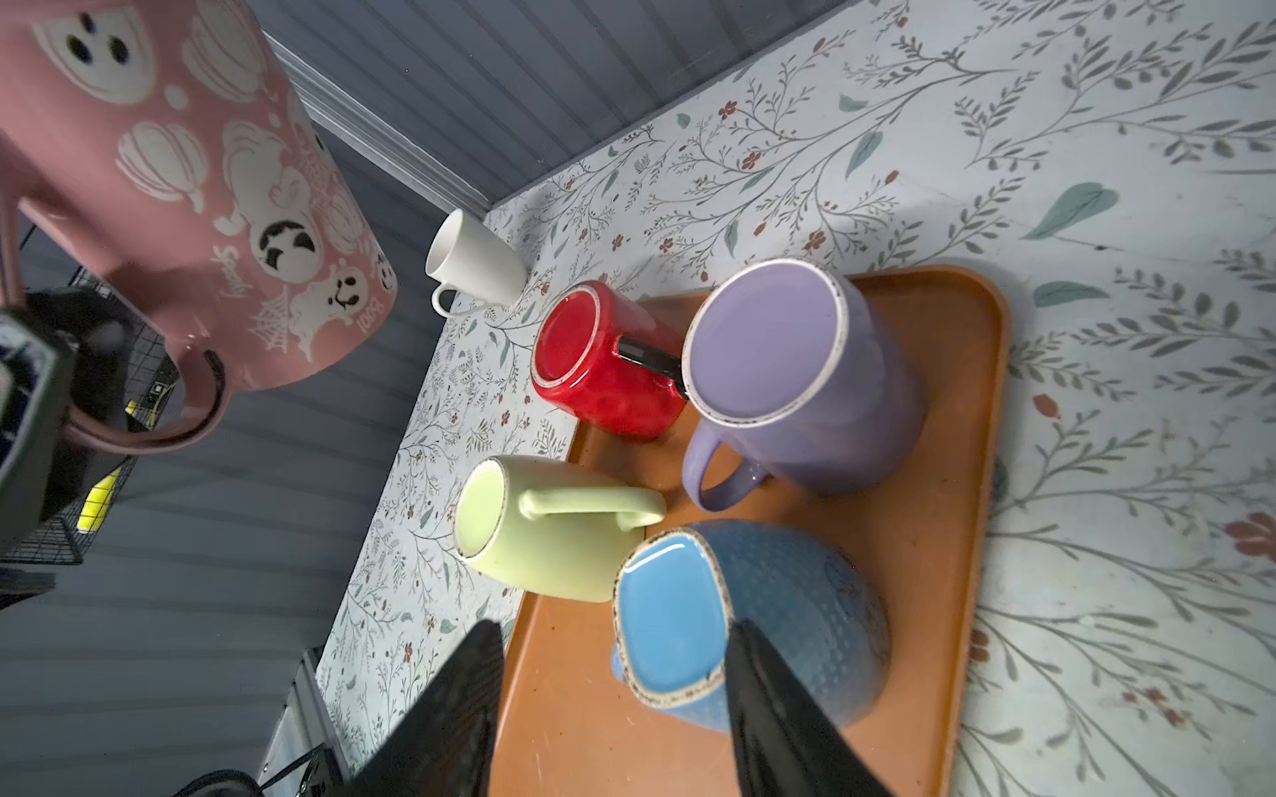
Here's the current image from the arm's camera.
Input: Looking at the picture, what's the actual width of the red mug seen at (x=600, y=358)?
Output: Approx. 7.9 centimetres
Input: depth from camera for the yellow mug seen at (x=546, y=524)
Output: Approx. 25.5 centimetres
Input: I need the length of the red mug seen at (x=600, y=358).
Output: Approx. 11.1 centimetres
Input: Let me check the distance from the upside-down purple mug seen at (x=795, y=372) to the red mug seen at (x=600, y=358).
Output: Approx. 12.5 centimetres
Input: depth check: the white mug seen at (x=469, y=266) vs the upside-down purple mug seen at (x=795, y=372), which is farther
Output: The white mug
Input: How long would a straight line from the white mug seen at (x=469, y=266) to the pink ghost-print mug seen at (x=186, y=173) be?
Output: Approx. 39.2 centimetres
